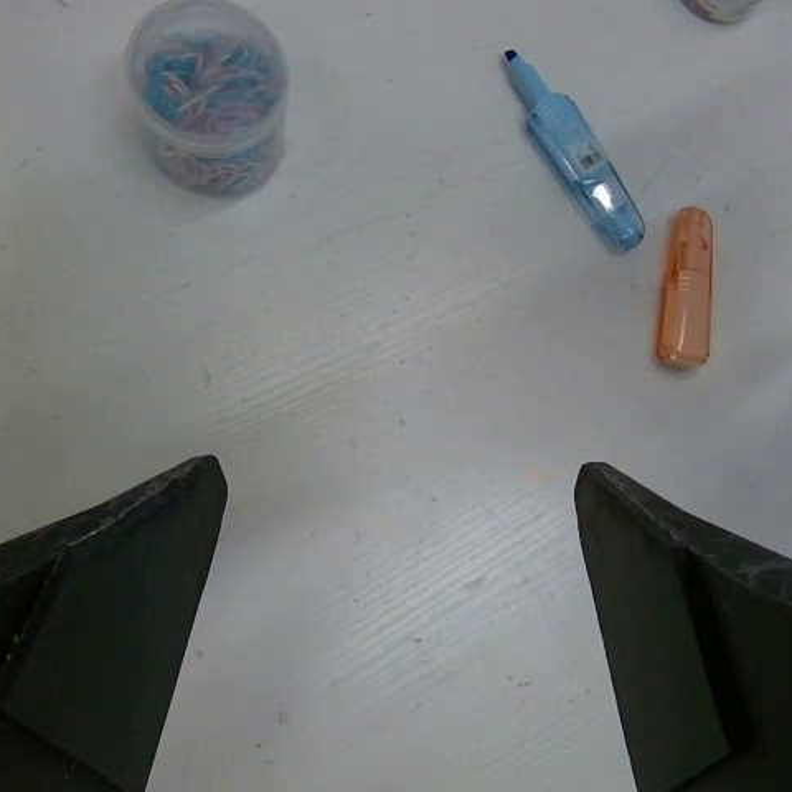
end effector approach distance the blue pen - 22.8 cm
lateral correction for the blue pen - right
